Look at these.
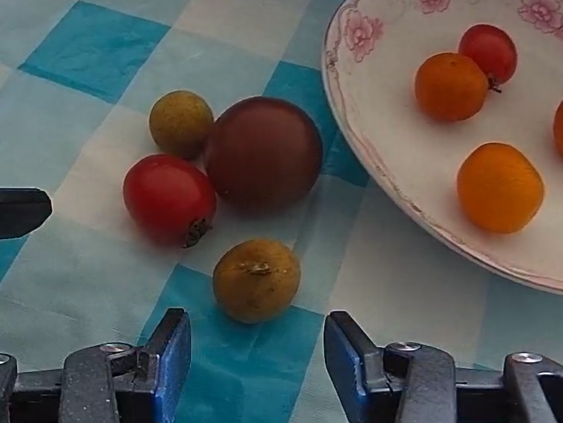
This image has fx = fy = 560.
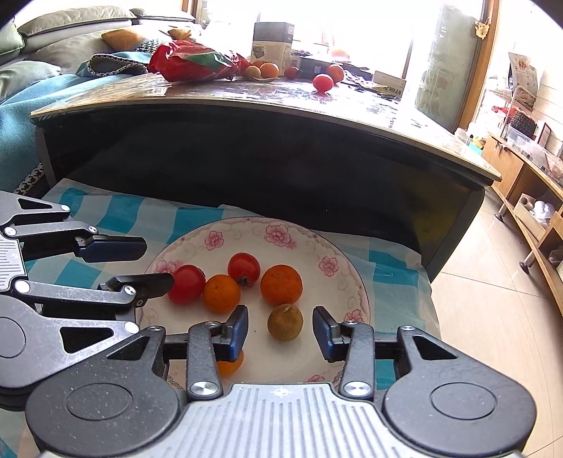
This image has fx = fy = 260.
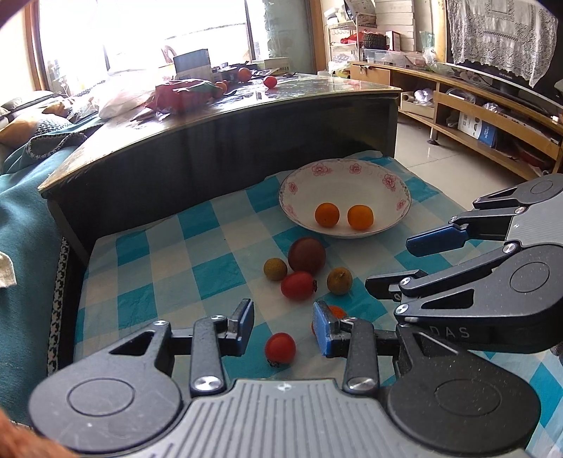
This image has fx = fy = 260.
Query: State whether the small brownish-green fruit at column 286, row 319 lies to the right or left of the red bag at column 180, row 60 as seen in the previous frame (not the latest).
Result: Right.
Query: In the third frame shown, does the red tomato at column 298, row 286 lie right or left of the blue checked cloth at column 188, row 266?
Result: Right.
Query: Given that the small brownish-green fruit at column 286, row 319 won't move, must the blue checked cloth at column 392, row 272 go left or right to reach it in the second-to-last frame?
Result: Left.
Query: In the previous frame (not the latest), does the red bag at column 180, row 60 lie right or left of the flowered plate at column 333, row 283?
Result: Left.
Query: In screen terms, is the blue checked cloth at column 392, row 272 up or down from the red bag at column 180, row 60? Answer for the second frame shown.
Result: Down.
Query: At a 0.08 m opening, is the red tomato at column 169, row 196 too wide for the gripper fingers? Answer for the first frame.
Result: No.
